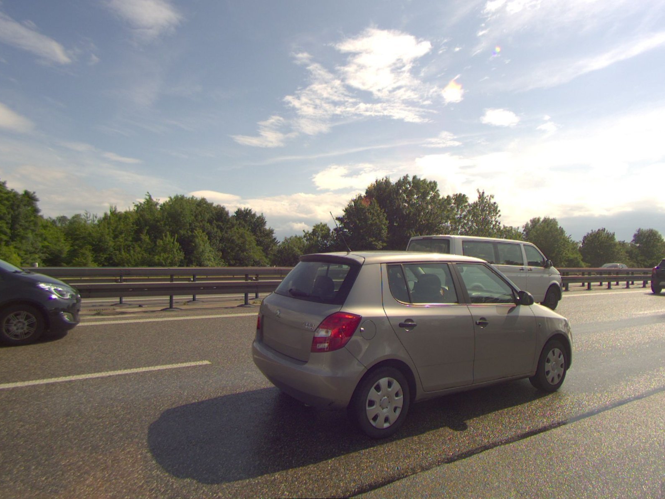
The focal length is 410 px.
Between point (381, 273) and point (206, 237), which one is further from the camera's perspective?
point (206, 237)

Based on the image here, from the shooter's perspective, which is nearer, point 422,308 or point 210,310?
point 422,308

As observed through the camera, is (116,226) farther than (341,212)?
Yes

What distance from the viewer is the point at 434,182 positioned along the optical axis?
2144 inches

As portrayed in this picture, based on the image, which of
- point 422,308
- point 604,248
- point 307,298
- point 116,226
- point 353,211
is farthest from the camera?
point 604,248

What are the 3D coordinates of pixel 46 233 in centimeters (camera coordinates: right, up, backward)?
(-3749, 200, -5221)

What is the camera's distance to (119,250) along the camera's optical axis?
155 ft

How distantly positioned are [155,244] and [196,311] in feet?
139

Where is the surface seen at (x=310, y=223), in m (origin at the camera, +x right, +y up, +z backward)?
(-2.49, 2.87, -46.13)

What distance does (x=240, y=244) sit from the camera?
62.9 meters

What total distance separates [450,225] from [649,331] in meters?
49.2

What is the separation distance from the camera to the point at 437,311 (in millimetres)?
3655

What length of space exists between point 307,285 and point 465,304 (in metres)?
1.62

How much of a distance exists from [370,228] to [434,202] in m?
12.5

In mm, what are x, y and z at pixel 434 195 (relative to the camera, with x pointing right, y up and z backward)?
(12486, 6376, -50894)

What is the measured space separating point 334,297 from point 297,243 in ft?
134

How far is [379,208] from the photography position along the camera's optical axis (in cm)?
4537

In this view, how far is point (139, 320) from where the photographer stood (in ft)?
26.4

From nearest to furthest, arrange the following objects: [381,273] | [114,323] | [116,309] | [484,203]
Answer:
[381,273]
[114,323]
[116,309]
[484,203]

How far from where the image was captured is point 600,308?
11619 mm

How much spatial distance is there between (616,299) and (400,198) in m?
38.7

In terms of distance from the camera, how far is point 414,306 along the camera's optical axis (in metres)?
3.52

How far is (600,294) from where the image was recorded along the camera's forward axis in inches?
641
